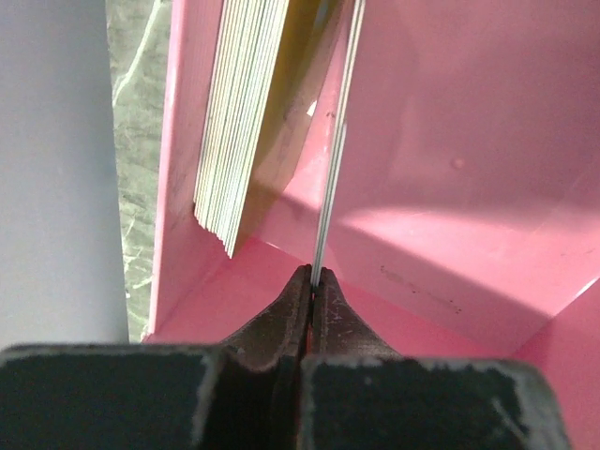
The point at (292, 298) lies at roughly 108 millimetres from the camera.
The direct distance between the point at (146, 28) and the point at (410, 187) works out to 122 millimetres.
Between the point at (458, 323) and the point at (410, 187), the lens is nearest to the point at (410, 187).
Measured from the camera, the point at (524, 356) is 171 millimetres away.
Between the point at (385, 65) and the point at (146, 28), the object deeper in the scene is the point at (146, 28).
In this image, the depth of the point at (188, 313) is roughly 159 millimetres.
